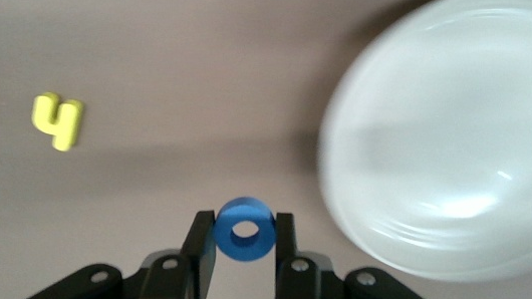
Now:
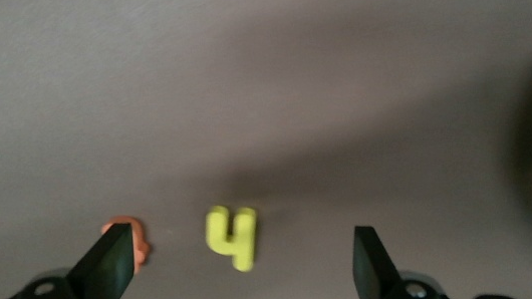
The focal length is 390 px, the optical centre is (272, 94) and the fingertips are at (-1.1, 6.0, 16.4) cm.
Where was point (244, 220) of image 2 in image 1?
[70, 109]
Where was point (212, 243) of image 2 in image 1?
[36, 121]
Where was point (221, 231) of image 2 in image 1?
[47, 113]
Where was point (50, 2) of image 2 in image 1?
out of view
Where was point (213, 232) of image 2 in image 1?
[39, 112]
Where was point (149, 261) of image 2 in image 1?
out of view
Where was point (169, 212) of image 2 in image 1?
[5, 86]
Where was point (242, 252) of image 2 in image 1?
[62, 134]
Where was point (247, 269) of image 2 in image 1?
[64, 149]
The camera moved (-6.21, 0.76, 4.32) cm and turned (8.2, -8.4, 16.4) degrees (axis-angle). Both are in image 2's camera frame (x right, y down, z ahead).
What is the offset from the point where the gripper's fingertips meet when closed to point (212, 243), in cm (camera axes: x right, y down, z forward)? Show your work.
Same point in image 1: (36, 121)
Lens distortion: small
Corrected for the turn = (36, 121) rotated by (-8.2, 8.4, -16.4) degrees = (126, 229)
Disparity in x = 126 − 212 = -86 px
Pixels from centre = 126 − 272 = -146 px
Depth = (focal length × move right − pixels from centre × move ahead) ÷ disparity = (390 × (-6.21) − (-146) × 4.32) ÷ (-86) = (-2421.9 − (-630.72)) ÷ (-86) = -1791.18 ÷ (-86) = 20.8 cm
Right of the camera = (x − centre x) × depth ÷ focal length = (212 − 272) × 20.8 ÷ 390 = -3.2 cm
Down from the camera = (y − centre y) × depth ÷ focal length = (243 − 94) × 20.8 ÷ 390 = 7.9 cm
From the fingertips = (right, down, depth) − fingertips = (-3.2, 7.9, 20.8) − (-1.1, 6.0, 16.4) = (-2.1, 1.9, 4.4) cm
Is that point where the fingertips would close? no
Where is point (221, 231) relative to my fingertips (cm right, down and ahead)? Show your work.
Same point in image 1: (47, 113)
Lens distortion: small
Corrected for the turn = (47, 113) rotated by (-8.2, 8.4, -16.4) degrees = (133, 219)
Disparity in x = 133 − 221 = -88 px
Pixels from centre = 133 − 272 = -139 px
Depth = (focal length × move right − pixels from centre × move ahead) ÷ disparity = (390 × (-6.21) − (-139) × 4.32) ÷ (-88) = (-2421.9 − (-600.48)) ÷ (-88) = -1821.42 ÷ (-88) = 20.7 cm
Right of the camera = (x − centre x) × depth ÷ focal length = (221 − 272) × 20.7 ÷ 390 = -2.7 cm
Down from the camera = (y − centre y) × depth ÷ focal length = (231 − 94) × 20.7 ÷ 390 = 7.3 cm
From the fingertips = (right, down, depth) − fingertips = (-2.7, 7.3, 20.7) − (-1.1, 6.0, 16.4) = (-1.6, 1.3, 4.3) cm
Is that point where the fingertips would close? no
